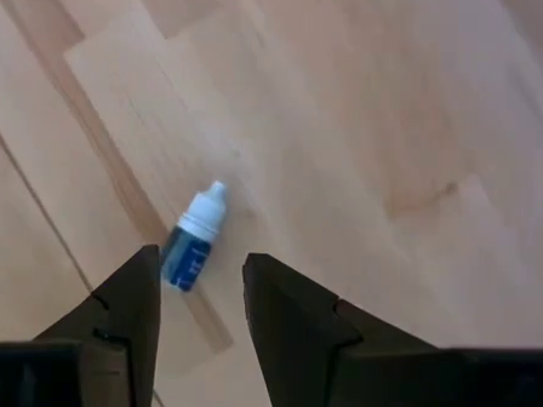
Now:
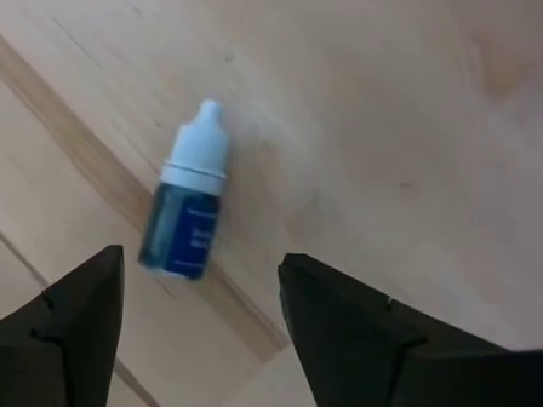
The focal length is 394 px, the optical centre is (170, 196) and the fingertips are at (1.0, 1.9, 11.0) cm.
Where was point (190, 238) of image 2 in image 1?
[189, 266]
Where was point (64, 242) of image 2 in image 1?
[101, 247]
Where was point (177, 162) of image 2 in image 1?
[191, 217]
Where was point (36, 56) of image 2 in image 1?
[109, 117]
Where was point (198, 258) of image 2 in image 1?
[190, 279]
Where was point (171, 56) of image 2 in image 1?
[200, 143]
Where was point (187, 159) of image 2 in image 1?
[197, 216]
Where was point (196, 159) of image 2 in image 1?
[204, 218]
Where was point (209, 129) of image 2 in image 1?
[215, 200]
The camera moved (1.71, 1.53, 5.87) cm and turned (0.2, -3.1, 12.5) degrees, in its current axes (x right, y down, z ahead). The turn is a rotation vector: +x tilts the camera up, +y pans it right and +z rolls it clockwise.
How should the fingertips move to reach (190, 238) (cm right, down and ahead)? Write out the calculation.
Same point in image 1: (189, 266)
Lens distortion: small
Corrected for the turn = (189, 266) rotated by (-0.2, 3.1, -12.5) degrees = (225, 260)
Parallax in x = 225 − 190 = 35 px
Pixels from centre = 225 − 170 = 55 px
Depth = (focal length × move right − pixels from centre × move ahead) ÷ parallax = (394 × 1.71 − 55 × 5.87) ÷ 35 = (673.74 − 322.85) ÷ 35 = 350.89 ÷ 35 = 10.0 cm
Right of the camera = (x − centre x) × depth ÷ focal length = (190 − 170) × 10.0 ÷ 394 = 0.5 cm
Down from the camera = (y − centre y) × depth ÷ focal length = (238 − 196) × 10.0 ÷ 394 = 1.1 cm
From the fingertips = (right, down, depth) − fingertips = (0.5, 1.1, 10.0) − (1.0, 1.9, 11.0) = (-0.5, -0.8, -1.0) cm
If I closed now, would that point be between the fingertips? maybe
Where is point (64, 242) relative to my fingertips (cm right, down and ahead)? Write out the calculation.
Same point in image 1: (101, 247)
Lens distortion: small
Corrected for the turn = (101, 247) rotated by (-0.2, 3.1, -12.5) degrees = (135, 259)
Parallax in x = 135 − 64 = 71 px
Pixels from centre = 135 − 170 = -35 px
Depth = (focal length × move right − pixels from centre × move ahead) ÷ parallax = (394 × 1.71 − (-35) × 5.87) ÷ 71 = (673.74 − (-205.45)) ÷ 71 = 879.19 ÷ 71 = 12.4 cm
Right of the camera = (x − centre x) × depth ÷ focal length = (64 − 170) × 12.4 ÷ 394 = -3.3 cm
Down from the camera = (y − centre y) × depth ÷ focal length = (242 − 196) × 12.4 ÷ 394 = 1.4 cm
From the fingertips = (right, down, depth) − fingertips = (-3.3, 1.4, 12.4) − (1.0, 1.9, 11.0) = (-4.3, -0.5, 1.4) cm
If I closed now, would that point be between the fingertips? maybe
